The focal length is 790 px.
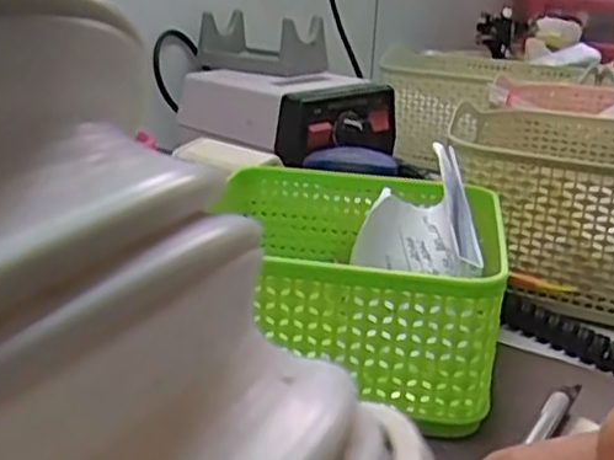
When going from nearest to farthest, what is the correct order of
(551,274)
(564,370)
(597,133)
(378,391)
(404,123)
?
(378,391)
(564,370)
(551,274)
(597,133)
(404,123)

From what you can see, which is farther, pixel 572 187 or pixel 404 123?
pixel 404 123

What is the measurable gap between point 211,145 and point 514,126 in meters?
0.19

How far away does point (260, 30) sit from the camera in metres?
0.84

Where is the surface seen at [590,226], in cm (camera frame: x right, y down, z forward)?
(13.6, -0.1, 38.6)

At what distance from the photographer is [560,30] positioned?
3.130 ft

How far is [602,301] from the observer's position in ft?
1.30

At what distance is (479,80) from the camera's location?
626 millimetres

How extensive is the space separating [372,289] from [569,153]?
267 mm

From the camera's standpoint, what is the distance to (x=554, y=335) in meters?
0.38

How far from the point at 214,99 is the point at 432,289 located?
359 mm

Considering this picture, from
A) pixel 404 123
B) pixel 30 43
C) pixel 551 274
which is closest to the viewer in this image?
pixel 551 274

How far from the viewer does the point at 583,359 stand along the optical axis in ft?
1.20

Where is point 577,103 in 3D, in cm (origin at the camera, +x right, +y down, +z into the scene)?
(20.2, -9.4, 59.8)

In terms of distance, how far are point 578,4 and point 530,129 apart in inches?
28.67

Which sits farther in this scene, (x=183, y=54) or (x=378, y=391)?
(x=183, y=54)

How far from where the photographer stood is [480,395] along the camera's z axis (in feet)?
0.97

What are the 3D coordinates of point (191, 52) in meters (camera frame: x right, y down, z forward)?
(-0.097, -0.150, 0.664)

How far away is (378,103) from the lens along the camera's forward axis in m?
0.58

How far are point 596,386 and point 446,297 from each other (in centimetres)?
10.4

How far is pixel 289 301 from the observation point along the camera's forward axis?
294 millimetres

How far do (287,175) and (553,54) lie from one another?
63.0 cm

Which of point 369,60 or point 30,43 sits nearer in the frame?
point 30,43
